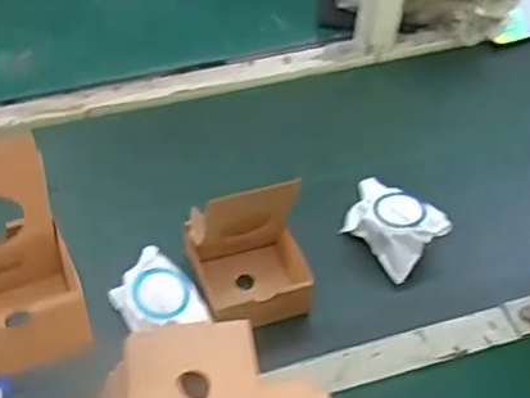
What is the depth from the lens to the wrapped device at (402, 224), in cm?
75.7
